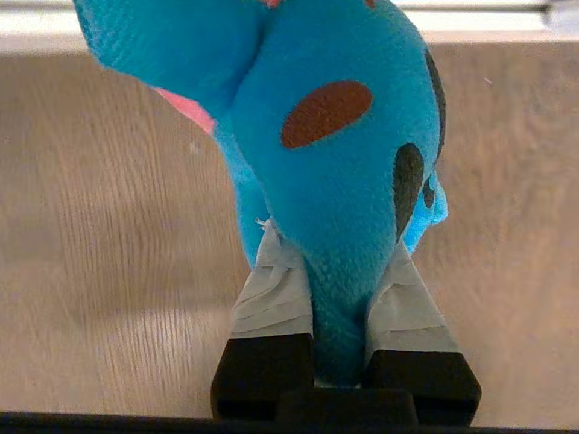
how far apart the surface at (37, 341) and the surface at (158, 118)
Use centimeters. Straight line: 32 cm.
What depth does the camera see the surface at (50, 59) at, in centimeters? It's 40 cm away.
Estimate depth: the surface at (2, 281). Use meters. Roughly 0.45 m.
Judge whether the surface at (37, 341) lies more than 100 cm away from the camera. No.
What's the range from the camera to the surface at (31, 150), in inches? 16 in from the camera.
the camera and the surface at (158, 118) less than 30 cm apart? No.
